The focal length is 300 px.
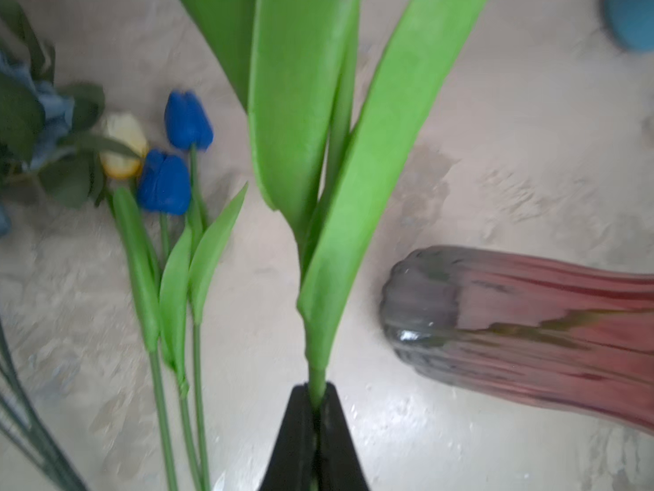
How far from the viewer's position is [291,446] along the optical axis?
7.0 cm

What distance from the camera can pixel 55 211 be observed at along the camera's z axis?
211mm

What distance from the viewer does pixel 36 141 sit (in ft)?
0.491

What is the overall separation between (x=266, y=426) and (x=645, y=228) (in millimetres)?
485

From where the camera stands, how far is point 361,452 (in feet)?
0.855

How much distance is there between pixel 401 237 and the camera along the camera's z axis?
11.36 inches

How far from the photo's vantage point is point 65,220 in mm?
213

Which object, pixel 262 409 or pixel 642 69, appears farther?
pixel 642 69

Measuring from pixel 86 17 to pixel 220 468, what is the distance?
0.352 meters

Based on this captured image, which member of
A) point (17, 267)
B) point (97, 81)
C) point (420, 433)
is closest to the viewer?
point (17, 267)

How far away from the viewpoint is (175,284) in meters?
0.219

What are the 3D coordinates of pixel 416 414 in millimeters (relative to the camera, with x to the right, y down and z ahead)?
(79, 141, 278)

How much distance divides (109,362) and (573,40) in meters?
0.597

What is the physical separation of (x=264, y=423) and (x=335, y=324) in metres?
0.202

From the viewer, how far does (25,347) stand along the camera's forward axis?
200 mm

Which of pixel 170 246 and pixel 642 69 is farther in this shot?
pixel 642 69

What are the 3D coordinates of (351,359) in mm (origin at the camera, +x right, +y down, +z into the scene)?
(20, 92, 265)

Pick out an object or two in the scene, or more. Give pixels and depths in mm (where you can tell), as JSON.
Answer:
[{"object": "yellow tulip", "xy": [125, 166], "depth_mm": 201}, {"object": "tulip stem", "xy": [319, 158]}]
